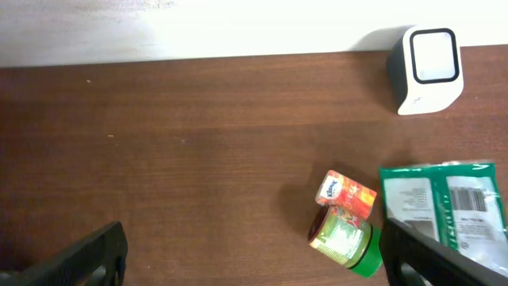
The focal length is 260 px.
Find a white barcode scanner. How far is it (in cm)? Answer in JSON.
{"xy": [425, 67], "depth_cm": 39.9}
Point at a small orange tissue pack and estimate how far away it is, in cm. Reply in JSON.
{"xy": [347, 195], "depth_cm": 34.5}
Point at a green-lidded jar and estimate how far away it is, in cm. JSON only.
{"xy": [345, 241], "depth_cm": 32.2}
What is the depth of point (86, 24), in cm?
41.1
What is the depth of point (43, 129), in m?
0.449
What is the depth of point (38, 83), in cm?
48.3
